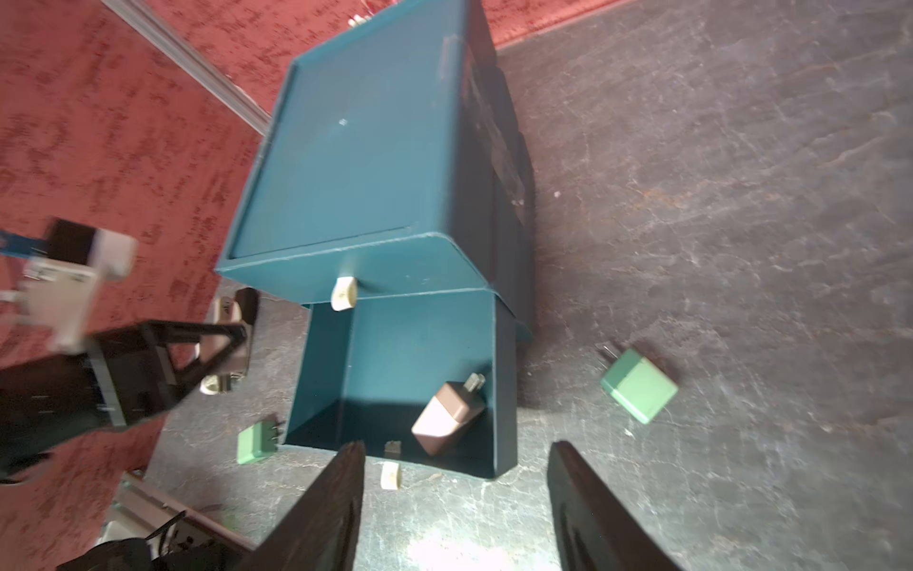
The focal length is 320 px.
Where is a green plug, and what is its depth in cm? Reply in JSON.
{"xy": [638, 385], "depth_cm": 26.4}
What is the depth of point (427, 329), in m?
0.308
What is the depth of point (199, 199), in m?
0.679
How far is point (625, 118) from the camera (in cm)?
38.5
